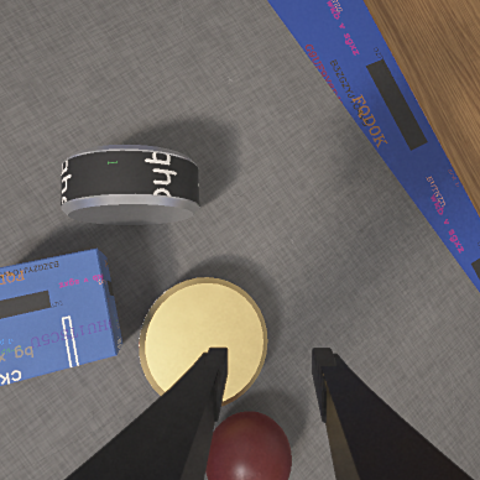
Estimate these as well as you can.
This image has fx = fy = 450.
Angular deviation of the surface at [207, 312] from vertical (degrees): 90 deg
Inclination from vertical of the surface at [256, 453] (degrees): 67 deg
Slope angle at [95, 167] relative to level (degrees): 26 deg
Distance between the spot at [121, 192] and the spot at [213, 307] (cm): 10.0 centimeters
